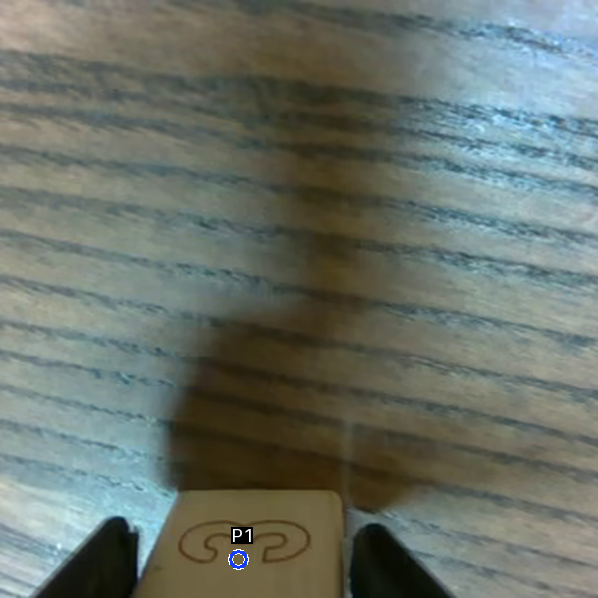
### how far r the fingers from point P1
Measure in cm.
1.0 centimeters

